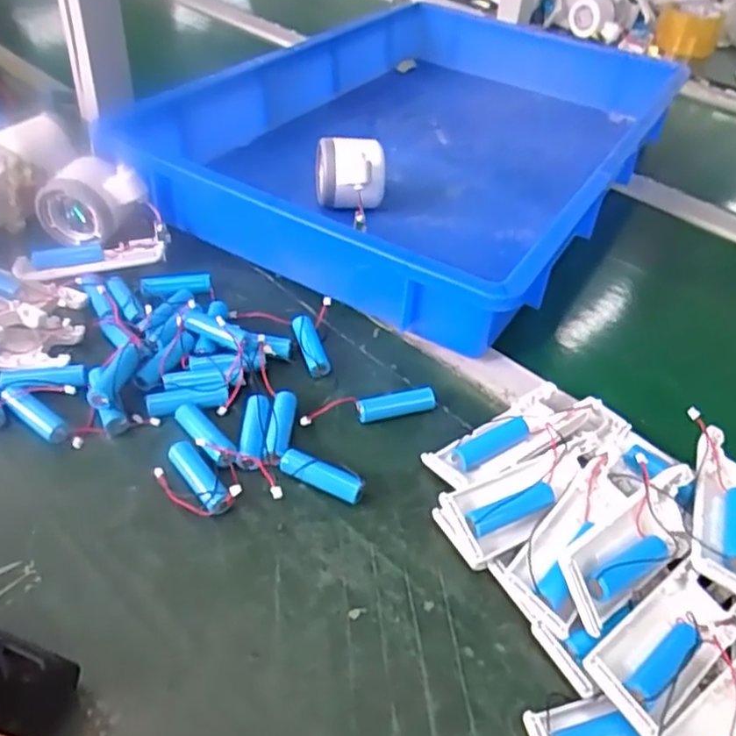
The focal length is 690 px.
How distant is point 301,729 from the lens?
30.7 centimetres

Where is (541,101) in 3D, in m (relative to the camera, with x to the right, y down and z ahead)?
(0.205, -0.315, 0.797)

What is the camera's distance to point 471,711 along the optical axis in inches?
12.47

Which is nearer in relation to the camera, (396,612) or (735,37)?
(396,612)

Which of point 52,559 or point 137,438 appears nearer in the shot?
point 52,559

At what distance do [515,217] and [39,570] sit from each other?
45.1cm

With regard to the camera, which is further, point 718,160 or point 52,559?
point 718,160

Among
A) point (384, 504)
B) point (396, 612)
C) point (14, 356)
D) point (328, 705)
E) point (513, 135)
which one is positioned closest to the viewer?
point (328, 705)

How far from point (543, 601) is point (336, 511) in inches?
4.71

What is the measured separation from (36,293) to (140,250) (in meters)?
0.08

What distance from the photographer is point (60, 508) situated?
1.234 feet

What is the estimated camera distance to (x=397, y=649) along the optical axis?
13.17 inches

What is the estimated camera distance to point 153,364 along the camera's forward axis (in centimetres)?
44.0

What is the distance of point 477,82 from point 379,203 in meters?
0.34

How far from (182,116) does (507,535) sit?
0.45 m

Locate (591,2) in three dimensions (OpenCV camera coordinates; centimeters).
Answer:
(33.5, -54.8, 100.6)

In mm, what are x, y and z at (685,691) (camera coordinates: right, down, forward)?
(142, 145, 309)

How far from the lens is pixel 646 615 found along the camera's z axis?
333mm

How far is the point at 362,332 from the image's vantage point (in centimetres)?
49.2

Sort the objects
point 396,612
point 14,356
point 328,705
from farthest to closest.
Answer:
point 14,356 > point 396,612 > point 328,705

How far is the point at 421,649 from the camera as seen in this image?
0.34 meters

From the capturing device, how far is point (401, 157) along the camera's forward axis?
27.28 inches

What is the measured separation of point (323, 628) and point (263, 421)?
0.412ft
